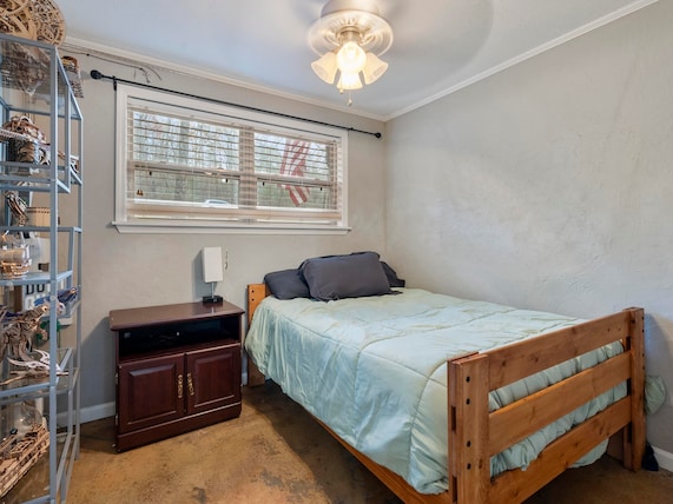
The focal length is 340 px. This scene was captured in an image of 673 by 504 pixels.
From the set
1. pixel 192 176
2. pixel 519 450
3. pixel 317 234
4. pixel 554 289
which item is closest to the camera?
pixel 519 450

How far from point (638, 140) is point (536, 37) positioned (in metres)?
0.85

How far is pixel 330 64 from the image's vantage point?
187 cm

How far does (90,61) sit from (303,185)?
165cm

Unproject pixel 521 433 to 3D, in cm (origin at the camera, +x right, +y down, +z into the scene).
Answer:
(62, 61, 114)

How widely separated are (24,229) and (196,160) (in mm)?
1314

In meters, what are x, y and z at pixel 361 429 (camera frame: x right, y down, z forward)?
(0.10, 0.72, 1.39)

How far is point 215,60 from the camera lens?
2.36m

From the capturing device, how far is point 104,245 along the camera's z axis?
2216 millimetres

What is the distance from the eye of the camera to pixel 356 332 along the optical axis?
1.66 m

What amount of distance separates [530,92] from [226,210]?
228 centimetres

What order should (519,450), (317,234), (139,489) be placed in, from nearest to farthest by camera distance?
(519,450) < (139,489) < (317,234)

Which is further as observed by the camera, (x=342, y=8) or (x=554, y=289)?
(x=554, y=289)

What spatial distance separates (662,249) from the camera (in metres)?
1.72

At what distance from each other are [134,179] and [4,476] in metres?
1.69

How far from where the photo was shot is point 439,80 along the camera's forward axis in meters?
2.65

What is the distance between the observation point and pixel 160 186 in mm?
2432

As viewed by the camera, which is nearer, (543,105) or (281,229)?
(543,105)

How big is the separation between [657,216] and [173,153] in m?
2.94

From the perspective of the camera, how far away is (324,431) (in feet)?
6.81

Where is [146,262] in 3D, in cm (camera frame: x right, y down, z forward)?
(-129, 7, 235)

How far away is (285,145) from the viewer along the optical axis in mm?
2955

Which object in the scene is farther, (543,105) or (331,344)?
(543,105)
